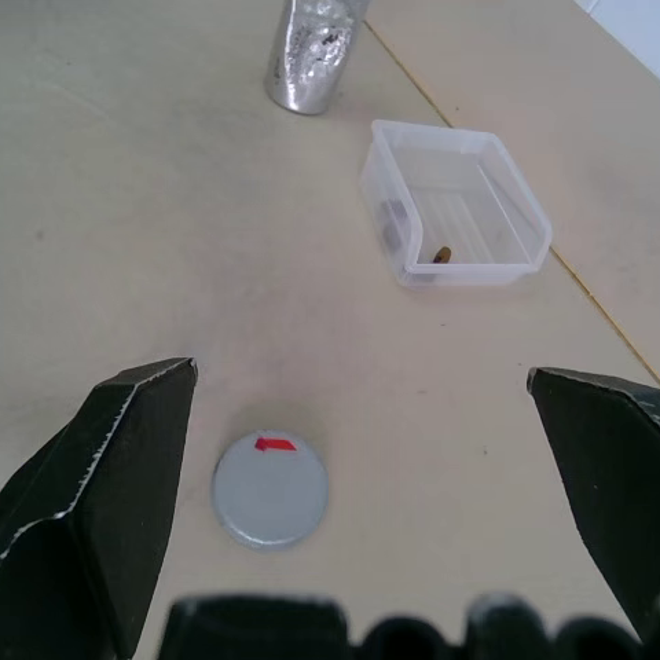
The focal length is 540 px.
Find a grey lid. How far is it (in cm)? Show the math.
Position in the image: (268, 480)
Endpoints: (269, 431), (269, 549)
Size in pixels = 549 - 431 = 118 px
True size ≈ 5.0 cm
Depth = focal length · true size / size in pixels = 540 · 5.0 / 118 = 22.9 cm
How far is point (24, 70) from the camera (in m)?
0.332
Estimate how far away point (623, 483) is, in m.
0.075
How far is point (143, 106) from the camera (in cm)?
34.9
